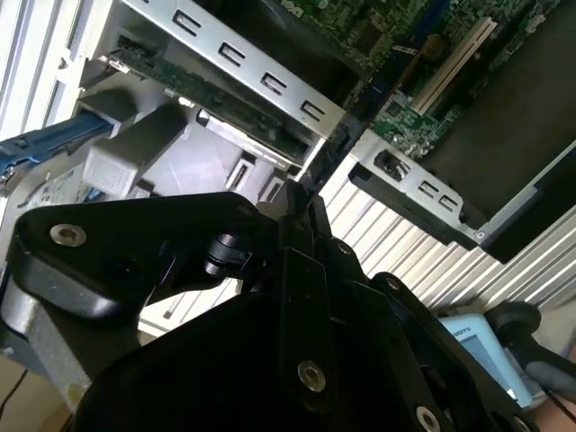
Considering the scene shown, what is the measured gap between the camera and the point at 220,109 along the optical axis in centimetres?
27.0

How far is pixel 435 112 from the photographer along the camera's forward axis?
12.73 inches

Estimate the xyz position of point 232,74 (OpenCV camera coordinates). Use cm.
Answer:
(-2.5, -6.4, 16.0)

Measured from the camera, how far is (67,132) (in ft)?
0.843

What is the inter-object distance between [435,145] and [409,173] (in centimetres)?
18.1

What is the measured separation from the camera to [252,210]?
0.115 m

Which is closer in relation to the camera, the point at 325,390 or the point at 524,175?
the point at 325,390

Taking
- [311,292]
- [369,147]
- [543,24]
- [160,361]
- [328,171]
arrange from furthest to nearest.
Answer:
[543,24] → [369,147] → [328,171] → [311,292] → [160,361]

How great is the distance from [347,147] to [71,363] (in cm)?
11.0

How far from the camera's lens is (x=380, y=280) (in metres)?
0.113

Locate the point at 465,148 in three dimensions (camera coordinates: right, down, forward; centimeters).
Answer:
(15.2, -5.8, 30.2)

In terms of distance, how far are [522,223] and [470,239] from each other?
0.029m

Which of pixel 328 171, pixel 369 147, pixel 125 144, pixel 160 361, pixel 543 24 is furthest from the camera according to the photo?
pixel 543 24

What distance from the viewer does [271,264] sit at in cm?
10.9

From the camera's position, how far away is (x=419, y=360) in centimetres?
9.6

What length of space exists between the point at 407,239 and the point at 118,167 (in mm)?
313

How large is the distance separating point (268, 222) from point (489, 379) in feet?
0.243

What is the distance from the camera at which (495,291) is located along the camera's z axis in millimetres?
444

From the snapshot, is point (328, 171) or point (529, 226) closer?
point (328, 171)

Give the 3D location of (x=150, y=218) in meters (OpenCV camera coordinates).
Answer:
(-0.034, 0.001, 0.088)

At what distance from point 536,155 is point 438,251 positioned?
0.209 meters

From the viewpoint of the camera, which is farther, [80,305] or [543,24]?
[543,24]

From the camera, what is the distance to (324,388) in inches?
2.43
